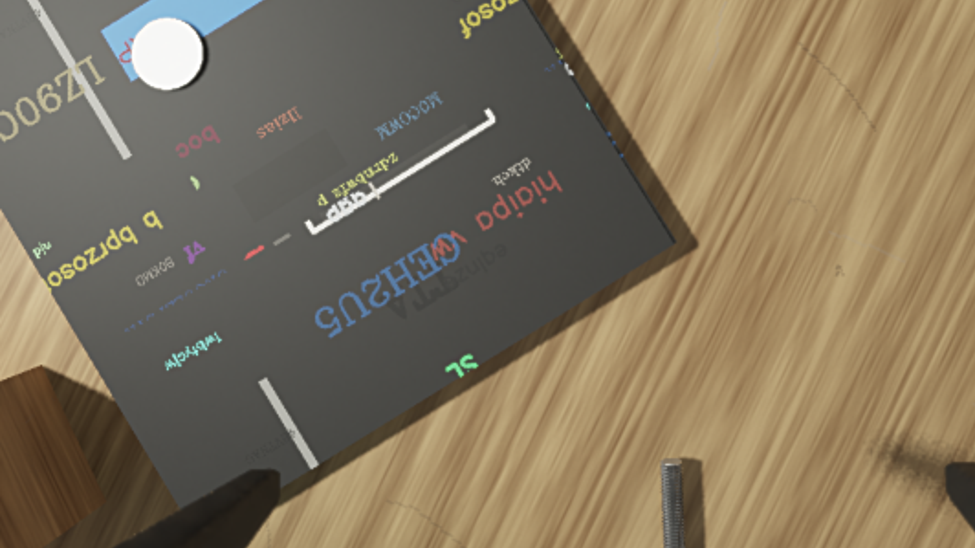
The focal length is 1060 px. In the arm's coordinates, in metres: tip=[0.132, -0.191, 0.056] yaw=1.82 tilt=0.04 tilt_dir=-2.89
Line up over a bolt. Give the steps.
Bolt: pixel (673, 514)
Where the gripper would land: (608, 312)
Gap right in the image ≈ 0.017 m
Gap up in the image ≈ -0.053 m
Image right, in the arm's axes = (cos(yaw), sin(yaw)) = (cos(1.82), sin(1.82)) = (-0.247, 0.969)
Image up, in the arm's axes = (-sin(yaw), cos(yaw)) = (-0.969, -0.247)
Move = gap right · image right + gap up · image up = 0.017 · (-0.247, 0.969) + (-0.053) · (-0.969, -0.247) = (0.047, 0.030) m
Target = tip + move = (0.132, -0.191) + (0.047, 0.030) = (0.179, -0.161) m
Distance to move = √(0.047² + 0.030²) = 0.056 m
Lined up already (within 0.02 m)? 0.056 ≥ 0.02, so no
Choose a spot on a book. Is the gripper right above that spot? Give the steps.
Book: pixel (323, 98)
Where the gripper would land: (608, 312)
Gap right in the image ≈ -0.076 m
Gap up in the image ≈ 0.059 m
Image right, in the arm's axes = (cos(yaw), sin(yaw)) = (cos(1.82), sin(1.82)) = (-0.247, 0.969)
Image up, in the arm's axes = (-sin(yaw), cos(yaw)) = (-0.969, -0.247)
Move = gap right · image right + gap up · image up = -0.076 · (-0.247, 0.969) + 0.059 · (-0.969, -0.247) = (-0.038, -0.088) m
Target = tip + move = (0.132, -0.191) + (-0.038, -0.088) = (0.094, -0.279) m
Distance to move = √((-0.038)² + (-0.088)²) = 0.096 m
Lined up (within 0.02 m)? 0.096 ≥ 0.02, so no
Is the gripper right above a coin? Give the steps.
Coin: pixel (167, 54)
Where the gripper would land: (608, 312)
Gap right in the image ≈ -0.117 m
Gap up in the image ≈ 0.072 m
Image right, in the arm's axes = (cos(yaw), sin(yaw)) = (cos(1.82), sin(1.82)) = (-0.247, 0.969)
Image up, in the arm's axes = (-sin(yaw), cos(yaw)) = (-0.969, -0.247)
Move = gap right · image right + gap up · image up = -0.117 · (-0.247, 0.969) + 0.072 · (-0.969, -0.247) = (-0.041, -0.131) m
Target = tip + move = (0.132, -0.191) + (-0.041, -0.131) = (0.091, -0.322) m
Distance to move = √((-0.041)² + (-0.131)²) = 0.137 m
Lined up (within 0.02 m)? 0.137 ≥ 0.02, so no
